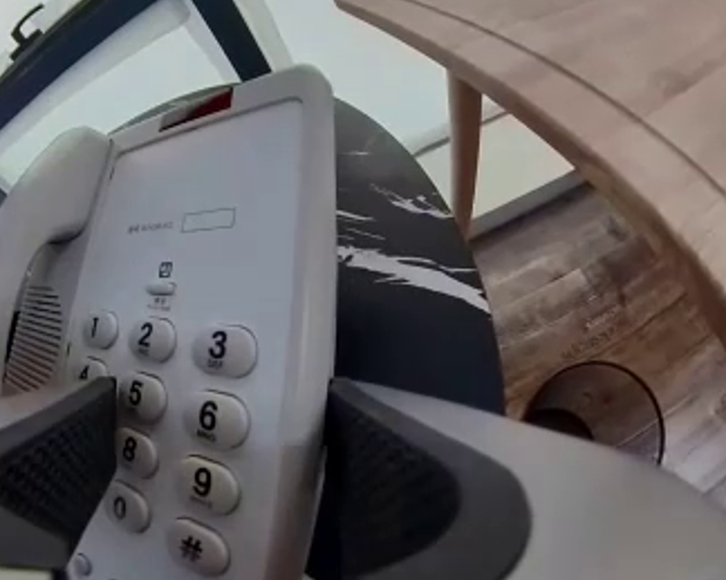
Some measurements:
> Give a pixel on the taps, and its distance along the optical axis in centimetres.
not found
> how far between the keypad located at [178, 419] and the spot at pixel [370, 70]
(in centimetres) Number only.
97.7
